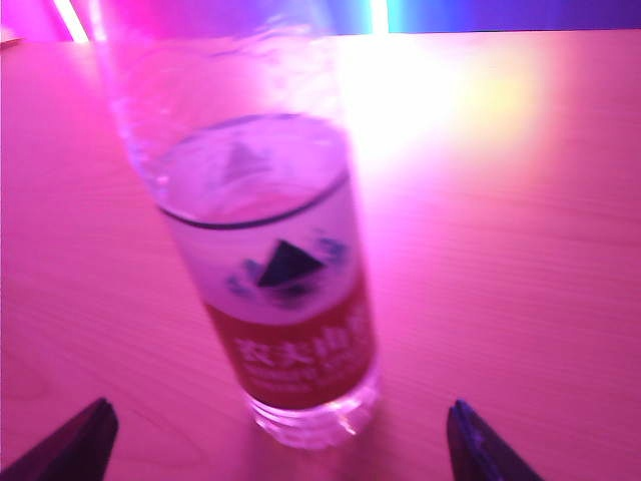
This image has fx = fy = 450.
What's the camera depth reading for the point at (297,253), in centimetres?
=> 12
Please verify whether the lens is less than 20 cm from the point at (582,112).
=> no
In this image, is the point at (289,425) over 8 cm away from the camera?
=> yes
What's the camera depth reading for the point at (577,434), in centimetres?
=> 19
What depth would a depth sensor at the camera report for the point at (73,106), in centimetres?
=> 58
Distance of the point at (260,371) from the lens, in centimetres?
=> 16
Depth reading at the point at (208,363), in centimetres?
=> 25
